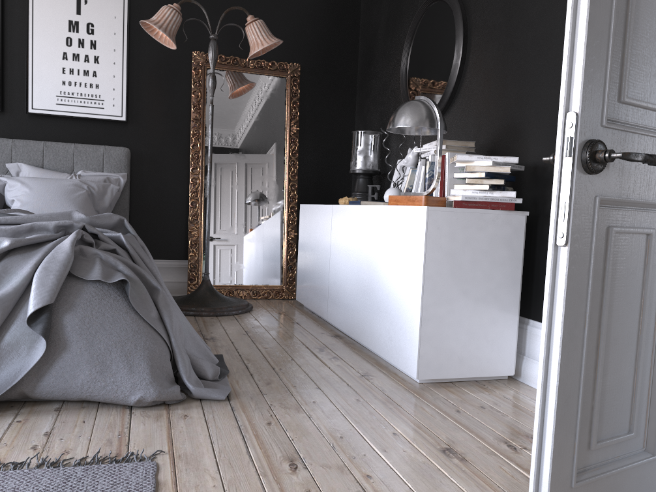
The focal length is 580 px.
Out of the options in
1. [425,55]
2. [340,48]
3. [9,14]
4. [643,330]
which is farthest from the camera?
[340,48]

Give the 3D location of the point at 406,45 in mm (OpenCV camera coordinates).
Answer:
(601, -1536, 4459)

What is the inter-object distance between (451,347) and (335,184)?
3.08m

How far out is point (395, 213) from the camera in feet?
10.1

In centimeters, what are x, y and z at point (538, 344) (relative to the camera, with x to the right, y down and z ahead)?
(106, 50, 290)

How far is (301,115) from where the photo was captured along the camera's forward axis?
18.1 ft

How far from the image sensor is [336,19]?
5.55 metres

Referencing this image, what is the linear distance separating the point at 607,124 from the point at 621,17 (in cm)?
26

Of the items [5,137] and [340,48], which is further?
[340,48]

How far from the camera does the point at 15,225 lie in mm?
2716

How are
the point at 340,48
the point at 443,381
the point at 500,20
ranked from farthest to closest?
1. the point at 340,48
2. the point at 500,20
3. the point at 443,381

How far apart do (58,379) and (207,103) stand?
11.2 feet

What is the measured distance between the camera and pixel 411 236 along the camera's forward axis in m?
2.89

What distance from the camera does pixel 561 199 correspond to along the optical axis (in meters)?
1.30

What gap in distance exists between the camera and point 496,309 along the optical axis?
2897 millimetres

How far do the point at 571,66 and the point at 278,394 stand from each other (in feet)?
6.10

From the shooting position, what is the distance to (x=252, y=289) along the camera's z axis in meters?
5.26

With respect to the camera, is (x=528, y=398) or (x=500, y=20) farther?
(x=500, y=20)

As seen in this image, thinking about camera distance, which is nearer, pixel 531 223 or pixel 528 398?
pixel 528 398

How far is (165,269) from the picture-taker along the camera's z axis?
5224 mm

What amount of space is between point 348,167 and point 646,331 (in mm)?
4338

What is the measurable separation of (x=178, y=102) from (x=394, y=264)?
119 inches

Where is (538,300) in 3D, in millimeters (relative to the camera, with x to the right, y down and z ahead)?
(1077, 280, 2947)
